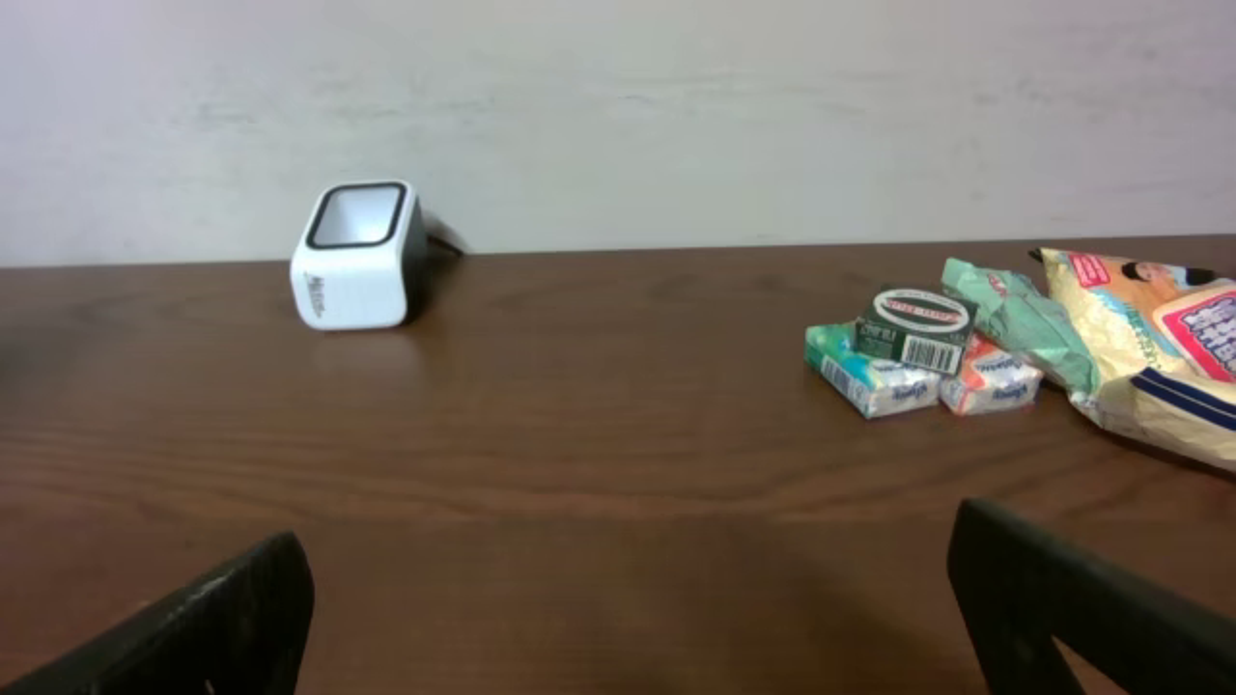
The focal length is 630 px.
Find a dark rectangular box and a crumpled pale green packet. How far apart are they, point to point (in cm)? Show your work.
Dark rectangular box: pixel (926, 319), depth ≈ 37.9 cm
Crumpled pale green packet: pixel (1018, 311), depth ≈ 38.5 cm
Offset in the image plane ≈ 6.1 cm
Depth offset = 38.5 - 37.9 = 0.6 cm
Total distance = sqrt(offset in the image plane^2 + depth offset^2) = sqrt(6.1^2 + 0.6^2) = 6.1 cm
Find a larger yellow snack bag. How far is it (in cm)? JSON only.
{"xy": [1159, 348], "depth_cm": 36.9}
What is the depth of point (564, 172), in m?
0.58
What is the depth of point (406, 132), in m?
0.57
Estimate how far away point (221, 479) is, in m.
0.36
